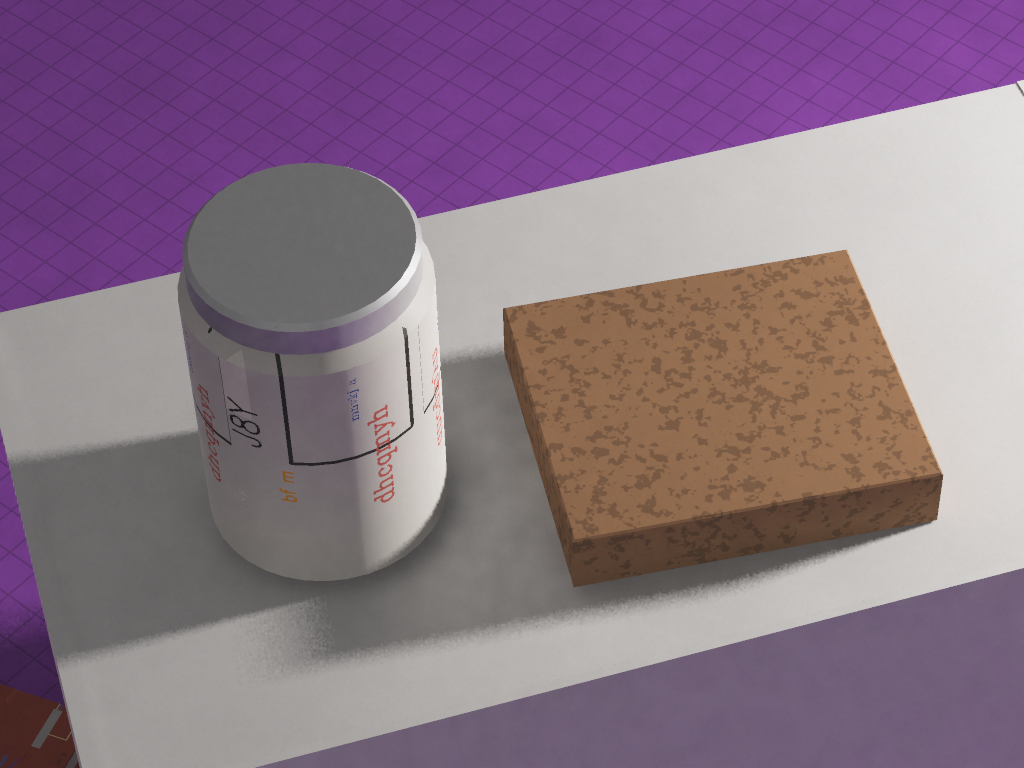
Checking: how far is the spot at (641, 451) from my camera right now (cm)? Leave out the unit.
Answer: 103.3
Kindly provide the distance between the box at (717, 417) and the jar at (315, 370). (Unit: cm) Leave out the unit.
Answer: 17.6
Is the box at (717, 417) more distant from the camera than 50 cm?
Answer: yep
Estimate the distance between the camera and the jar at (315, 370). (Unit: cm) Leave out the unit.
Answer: 94.1
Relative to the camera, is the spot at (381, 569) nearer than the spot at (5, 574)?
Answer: yep
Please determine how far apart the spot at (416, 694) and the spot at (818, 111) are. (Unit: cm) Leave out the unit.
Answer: 99.9
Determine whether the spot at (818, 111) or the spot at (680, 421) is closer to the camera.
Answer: spot at (680, 421)
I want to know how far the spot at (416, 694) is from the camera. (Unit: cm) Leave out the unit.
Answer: 99.4
